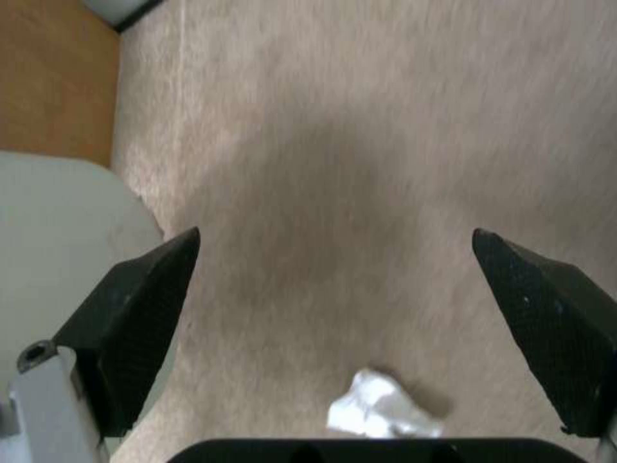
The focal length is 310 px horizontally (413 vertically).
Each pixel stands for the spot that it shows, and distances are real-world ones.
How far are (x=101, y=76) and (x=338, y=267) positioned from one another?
0.62 meters

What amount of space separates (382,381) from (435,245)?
0.402 ft

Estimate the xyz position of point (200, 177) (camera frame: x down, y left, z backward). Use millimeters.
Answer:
(-63, 173, -500)

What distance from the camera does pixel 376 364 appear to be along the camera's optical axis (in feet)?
1.11

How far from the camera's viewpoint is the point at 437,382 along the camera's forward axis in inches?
12.28

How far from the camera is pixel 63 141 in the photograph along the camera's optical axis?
1.914 feet

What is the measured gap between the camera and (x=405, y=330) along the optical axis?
333 millimetres

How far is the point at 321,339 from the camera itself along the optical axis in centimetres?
36.8

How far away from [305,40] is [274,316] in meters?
0.30

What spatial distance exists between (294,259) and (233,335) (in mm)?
113

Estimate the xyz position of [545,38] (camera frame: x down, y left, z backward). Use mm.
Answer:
(-153, -253, -331)

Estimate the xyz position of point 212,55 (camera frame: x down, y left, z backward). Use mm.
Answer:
(-227, 169, -543)

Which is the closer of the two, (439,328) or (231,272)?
(439,328)

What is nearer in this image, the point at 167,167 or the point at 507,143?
the point at 507,143

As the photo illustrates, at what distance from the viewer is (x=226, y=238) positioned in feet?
1.49

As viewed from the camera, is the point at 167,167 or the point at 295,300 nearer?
the point at 295,300

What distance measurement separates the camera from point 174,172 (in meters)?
0.53

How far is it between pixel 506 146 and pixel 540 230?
2.86 inches

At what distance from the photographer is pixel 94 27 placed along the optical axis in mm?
649

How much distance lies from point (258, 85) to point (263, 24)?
0.08 m

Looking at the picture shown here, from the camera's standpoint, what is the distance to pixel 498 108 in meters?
0.34
